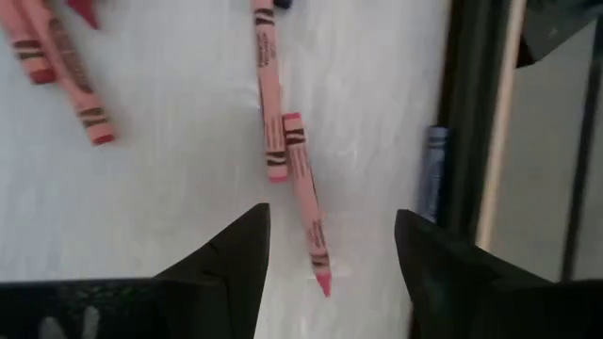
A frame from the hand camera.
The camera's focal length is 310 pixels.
1. Report fingertip-to-pink-red crayon at x=292, y=119 range.
1: 5.3 cm 2: 3.1 cm 3: 9.0 cm
1
2. distance left right from fingers to the pink crayon at x=15, y=24?
1: 11.7 cm left 2: 11.7 cm right
1
3. Robot, how far up or down in your own frame do you need to shift to line up with the pink crayon at x=15, y=24?
1: 6.7 cm down 2: 6.7 cm up
2
4. Still short of the pink crayon at x=15, y=24 after the jaws advance 6 cm straight ahead?
1: No 2: Yes
1
